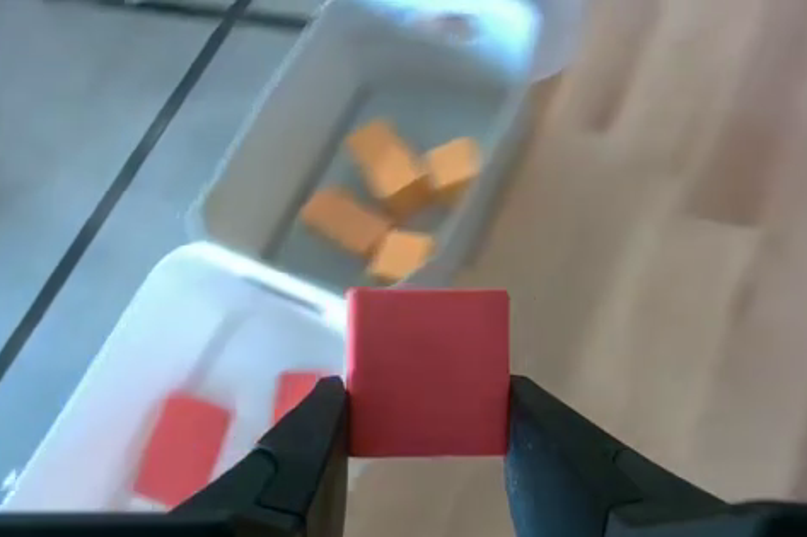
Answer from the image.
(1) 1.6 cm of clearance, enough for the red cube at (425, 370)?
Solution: no
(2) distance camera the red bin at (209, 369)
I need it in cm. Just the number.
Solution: 35.5
